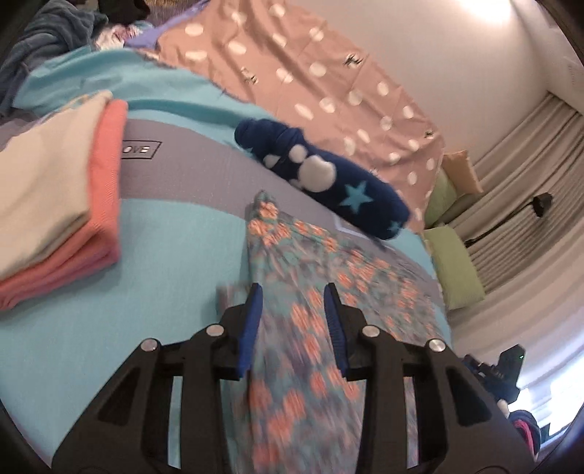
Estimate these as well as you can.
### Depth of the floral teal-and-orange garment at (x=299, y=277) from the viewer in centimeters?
20.3 centimetres.

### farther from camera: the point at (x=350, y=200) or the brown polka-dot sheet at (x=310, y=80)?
The brown polka-dot sheet at (x=310, y=80).

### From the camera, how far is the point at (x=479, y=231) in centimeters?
114.7 centimetres.

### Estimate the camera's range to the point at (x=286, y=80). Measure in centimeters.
65.2 centimetres.

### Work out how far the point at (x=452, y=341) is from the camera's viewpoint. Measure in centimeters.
103.7 centimetres.

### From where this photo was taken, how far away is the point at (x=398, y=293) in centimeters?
30.4 centimetres.

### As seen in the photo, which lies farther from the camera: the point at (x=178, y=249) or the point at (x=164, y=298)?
The point at (x=178, y=249).

